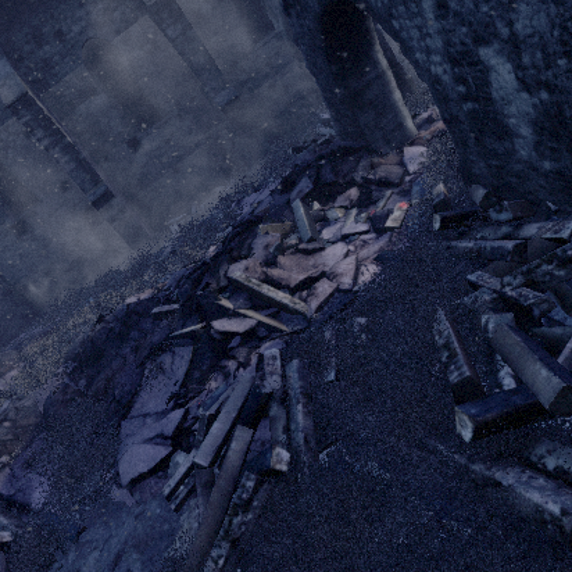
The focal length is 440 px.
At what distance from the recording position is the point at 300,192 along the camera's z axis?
8361mm

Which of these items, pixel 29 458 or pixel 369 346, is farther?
pixel 29 458

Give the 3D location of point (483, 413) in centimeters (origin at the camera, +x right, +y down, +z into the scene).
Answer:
(134, 86, 307)

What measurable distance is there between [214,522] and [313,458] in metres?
1.12

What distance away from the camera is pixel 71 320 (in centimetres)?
1059

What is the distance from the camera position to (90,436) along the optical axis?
633cm

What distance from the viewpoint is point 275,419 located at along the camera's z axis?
4506mm

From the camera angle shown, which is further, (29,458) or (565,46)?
(29,458)

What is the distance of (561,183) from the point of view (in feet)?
13.7

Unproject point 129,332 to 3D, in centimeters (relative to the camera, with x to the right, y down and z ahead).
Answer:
(-277, 82, 775)

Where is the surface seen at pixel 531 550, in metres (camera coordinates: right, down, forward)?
(1.45, 1.57, 2.69)

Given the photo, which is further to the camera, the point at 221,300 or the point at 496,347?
the point at 221,300

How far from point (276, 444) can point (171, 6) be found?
11.4 m

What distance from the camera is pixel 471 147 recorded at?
16.8ft

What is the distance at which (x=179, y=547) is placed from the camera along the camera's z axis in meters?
4.03

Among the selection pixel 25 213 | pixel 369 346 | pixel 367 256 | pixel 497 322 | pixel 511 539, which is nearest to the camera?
pixel 511 539

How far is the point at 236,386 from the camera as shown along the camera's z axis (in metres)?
5.19

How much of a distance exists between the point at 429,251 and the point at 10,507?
652 centimetres

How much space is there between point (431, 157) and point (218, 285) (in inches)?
155

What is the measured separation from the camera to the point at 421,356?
4.21m

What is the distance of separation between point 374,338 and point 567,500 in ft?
7.79

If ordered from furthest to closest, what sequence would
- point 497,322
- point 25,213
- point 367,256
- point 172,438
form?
point 25,213 > point 367,256 > point 172,438 > point 497,322

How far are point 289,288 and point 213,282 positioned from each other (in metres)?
1.35
